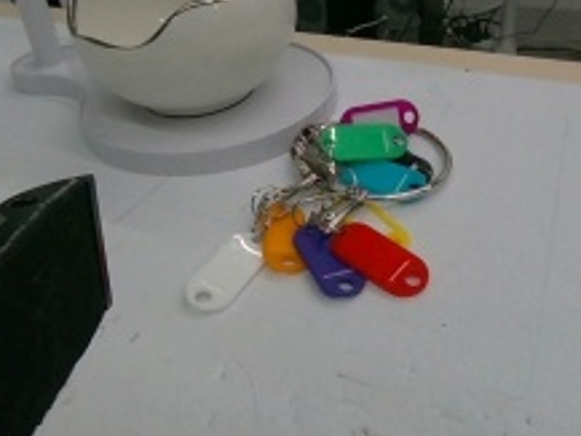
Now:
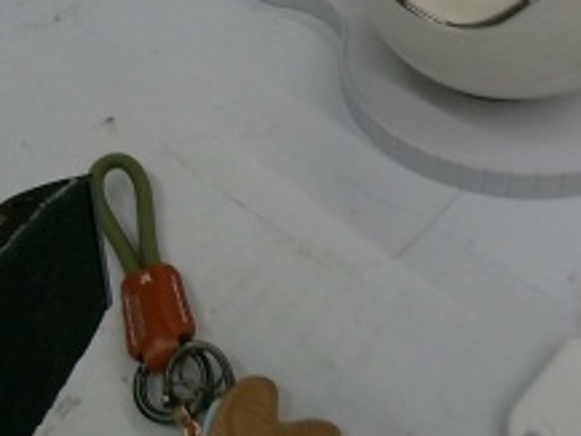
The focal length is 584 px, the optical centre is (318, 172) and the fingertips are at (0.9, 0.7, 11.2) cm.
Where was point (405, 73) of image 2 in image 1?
[129, 110]
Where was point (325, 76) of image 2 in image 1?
[70, 130]
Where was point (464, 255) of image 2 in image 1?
[167, 211]
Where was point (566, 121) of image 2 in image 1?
[242, 119]
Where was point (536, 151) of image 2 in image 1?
[218, 137]
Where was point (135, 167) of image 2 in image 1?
out of view
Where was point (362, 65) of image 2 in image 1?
[96, 114]
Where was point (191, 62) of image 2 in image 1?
out of view
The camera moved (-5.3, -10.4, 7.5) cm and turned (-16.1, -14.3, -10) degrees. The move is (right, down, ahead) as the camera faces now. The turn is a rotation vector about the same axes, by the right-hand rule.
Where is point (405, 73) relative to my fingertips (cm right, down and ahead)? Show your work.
Match in image 1: (129, 110)
Lens distortion: small
With the camera's turn undone = (129, 110) rotated by (16.1, 14.3, 10) degrees = (301, -80)
Shift in y = -80 - 73 = -153 px
Pixels from centre = -80 - 172 = -252 px
Depth = (focal length × move down - pixels from centre × move ahead) / shift = (584 × (-10.4) - (-252) × 7.5) / (-153) = (-6073.6 - (-1890)) / (-153) = -4183.6 / (-153) = 27.3 cm
Right of the camera = (x - centre x) × depth / focal length = (405 - 318) × 27.3 / 584 = 4.1 cm
Down from the camera = (y - centre y) × depth / focal length = (73 - 172) × 27.3 / 584 = -4.6 cm
From the fingertips = (right, down, depth) - fingertips = (4.1, -4.6, 27.3) - (0.9, 0.7, 11.2) = (3.2, -5.3, 16.1) cm
Would the fingertips close on that exact spot? no
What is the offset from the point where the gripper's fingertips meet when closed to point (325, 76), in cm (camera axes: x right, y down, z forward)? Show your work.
Match in image 1: (70, 130)
Lens distortion: small
With the camera's turn undone = (70, 130) rotated by (16.1, 14.3, 10) degrees = (243, -65)
Shift in y = -65 - 76 = -141 px
Pixels from centre = -65 - 172 = -237 px
Depth = (focal length × move down - pixels from centre × move ahead) / shift = (584 × (-10.4) - (-237) × 7.5) / (-141) = (-6073.6 - (-1777.5)) / (-141) = -4296.1 / (-141) = 30.5 cm
Right of the camera = (x - centre x) × depth / focal length = (325 - 318) × 30.5 / 584 = 0.4 cm
Down from the camera = (y - centre y) × depth / focal length = (76 - 172) × 30.5 / 584 = -5.0 cm
From the fingertips = (right, down, depth) - fingertips = (0.4, -5.0, 30.5) - (0.9, 0.7, 11.2) = (-0.5, -5.7, 19.3) cm
Would the fingertips close on that exact spot? no
